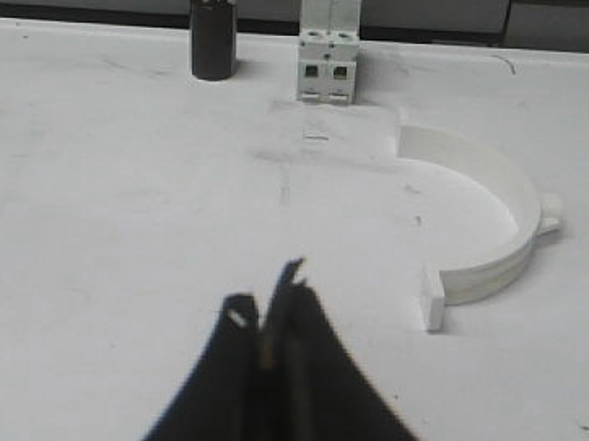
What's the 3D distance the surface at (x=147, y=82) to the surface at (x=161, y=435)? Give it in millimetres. Straight line: 441 millimetres.
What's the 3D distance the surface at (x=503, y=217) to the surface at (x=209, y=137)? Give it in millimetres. Straight line: 166 millimetres.
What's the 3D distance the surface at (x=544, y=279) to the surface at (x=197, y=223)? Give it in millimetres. Straight line: 163 millimetres.
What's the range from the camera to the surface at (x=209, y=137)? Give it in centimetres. Estimated at 45.5 centimetres.
